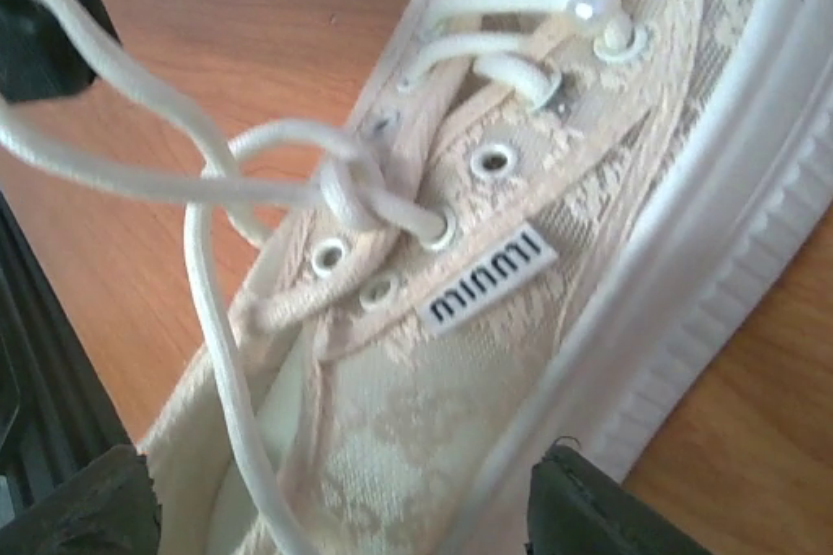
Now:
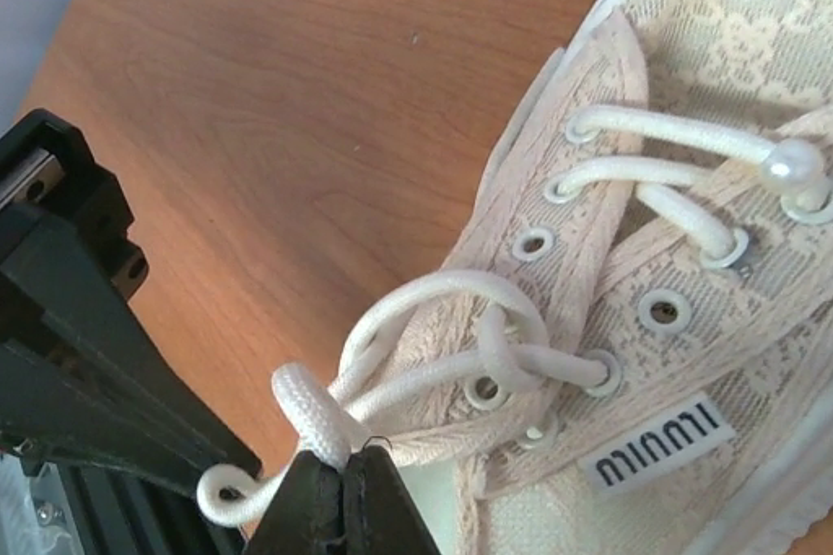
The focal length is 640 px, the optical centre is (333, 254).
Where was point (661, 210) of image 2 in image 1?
[489, 72]
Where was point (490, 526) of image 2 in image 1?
[334, 387]
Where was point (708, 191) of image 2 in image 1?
[530, 48]
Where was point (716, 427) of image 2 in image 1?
[539, 251]
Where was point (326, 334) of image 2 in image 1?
hidden
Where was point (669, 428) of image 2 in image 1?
[496, 260]
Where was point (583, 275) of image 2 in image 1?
[418, 136]
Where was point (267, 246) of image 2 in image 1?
hidden
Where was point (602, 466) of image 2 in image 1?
[436, 306]
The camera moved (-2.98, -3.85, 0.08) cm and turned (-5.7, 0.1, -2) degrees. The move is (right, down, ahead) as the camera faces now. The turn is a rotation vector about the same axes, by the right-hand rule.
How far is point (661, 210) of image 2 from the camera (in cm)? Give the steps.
Same point in image 1: (489, 72)
Lens distortion: small
Corrected for the turn = (489, 72) rotated by (5.7, -0.1, 2) degrees = (501, 7)
Shift in y = 7 - 210 = -203 px
Pixels from centre = 7 - 254 = -247 px
Depth = (focal length * move down - pixels from centre * move ahead) / shift = (640 * (-3.85) - (-247) * 0.08) / (-203) = (-2464 - (-19.76)) / (-203) = -2444.24 / (-203) = 12.0 cm
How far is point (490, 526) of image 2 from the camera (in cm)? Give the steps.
Same point in image 1: (334, 387)
Lens distortion: small
Corrected for the turn = (334, 387) rotated by (5.7, -0.1, 2) degrees = (329, 322)
Shift in y = 322 - 526 = -204 px
Pixels from centre = 322 - 254 = 68 px
Depth = (focal length * move down - pixels from centre * move ahead) / shift = (640 * (-3.85) - 68 * 0.08) / (-204) = (-2464 - 5.44) / (-204) = -2469.44 / (-204) = 12.1 cm
